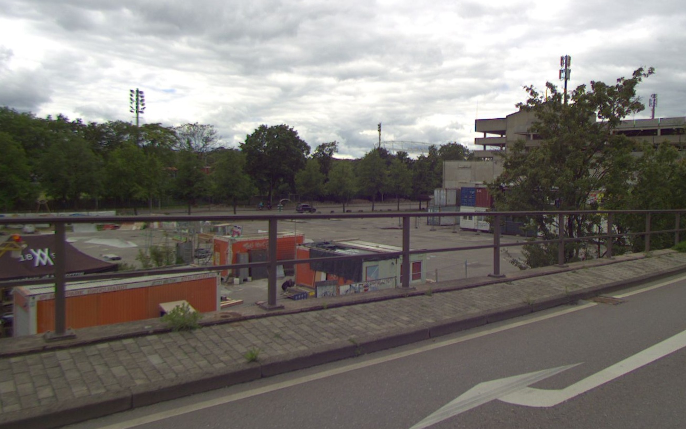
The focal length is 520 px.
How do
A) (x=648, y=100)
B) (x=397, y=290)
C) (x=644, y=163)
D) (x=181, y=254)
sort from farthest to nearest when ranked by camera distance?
1. (x=181, y=254)
2. (x=397, y=290)
3. (x=648, y=100)
4. (x=644, y=163)

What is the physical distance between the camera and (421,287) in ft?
96.0

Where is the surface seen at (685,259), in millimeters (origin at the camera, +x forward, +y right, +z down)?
(10988, 7639, 980)

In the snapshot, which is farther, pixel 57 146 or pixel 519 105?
pixel 57 146

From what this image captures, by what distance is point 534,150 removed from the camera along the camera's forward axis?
15784mm

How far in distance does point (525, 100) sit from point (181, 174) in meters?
70.4

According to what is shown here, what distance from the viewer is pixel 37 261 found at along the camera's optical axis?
79.9ft

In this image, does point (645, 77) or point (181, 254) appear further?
point (181, 254)

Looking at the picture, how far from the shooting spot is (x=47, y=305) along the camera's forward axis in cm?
1655

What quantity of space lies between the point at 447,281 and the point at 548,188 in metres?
18.0

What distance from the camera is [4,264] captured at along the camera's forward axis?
77.5 feet

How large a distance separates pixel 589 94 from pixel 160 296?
15.6 m

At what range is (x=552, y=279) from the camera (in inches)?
322

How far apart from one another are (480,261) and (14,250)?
33083mm

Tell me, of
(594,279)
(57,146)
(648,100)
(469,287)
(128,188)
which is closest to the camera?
(594,279)

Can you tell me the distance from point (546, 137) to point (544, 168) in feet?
4.67

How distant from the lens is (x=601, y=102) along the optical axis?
16.7m

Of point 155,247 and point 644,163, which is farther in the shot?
point 155,247

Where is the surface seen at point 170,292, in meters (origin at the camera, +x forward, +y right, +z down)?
(18.91, -5.98, 2.61)

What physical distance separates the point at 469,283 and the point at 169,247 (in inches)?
830

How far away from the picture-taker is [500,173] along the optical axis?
1720 cm

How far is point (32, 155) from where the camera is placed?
81238 millimetres

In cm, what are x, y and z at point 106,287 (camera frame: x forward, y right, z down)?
(1756, -757, 225)
